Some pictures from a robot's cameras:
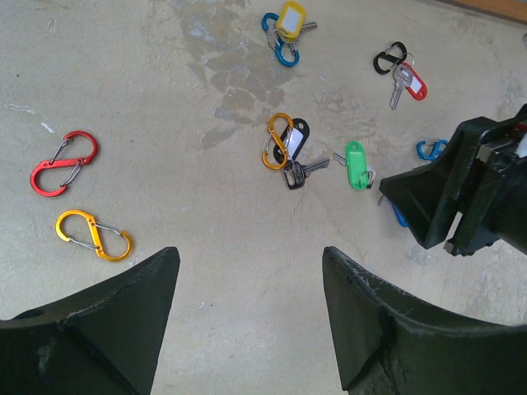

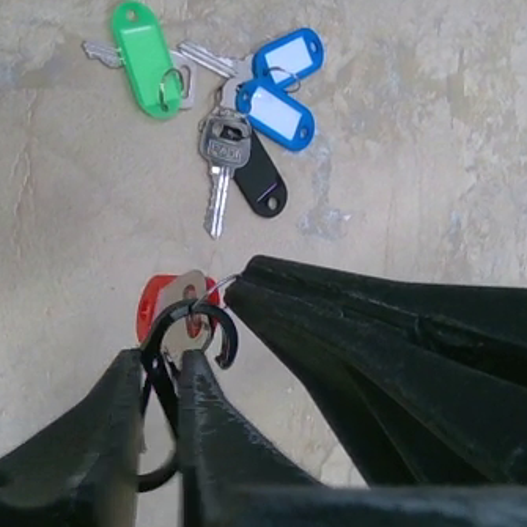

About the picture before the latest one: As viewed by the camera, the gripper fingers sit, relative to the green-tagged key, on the left.
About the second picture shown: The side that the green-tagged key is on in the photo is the left.
